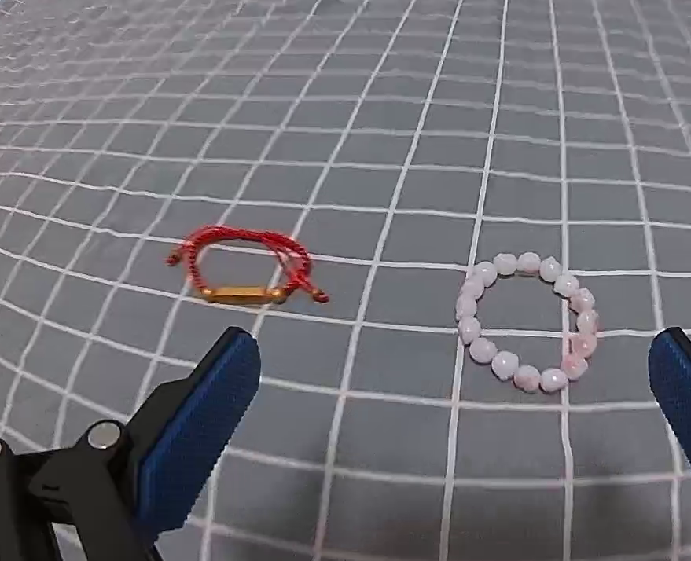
Who's closer to the camera, pixel column 645, row 201 or pixel column 185, row 50?
pixel column 645, row 201
What depth would a depth sensor at the camera report for pixel column 325, row 160 (centimeters)? Number only.
31.3
Depth estimate for pixel column 408, row 67, please. Measure in centimeters. Number only.
36.8
delta depth pixel column 523, row 25 vs pixel column 375, row 347 (centimeters)? Number only.
16.7
Give me the depth of pixel column 365, row 78. Measure in centimeters. Number only.
36.5
How far from pixel column 645, row 201 is pixel column 185, row 50 (centimeters)? Number only.
44.1
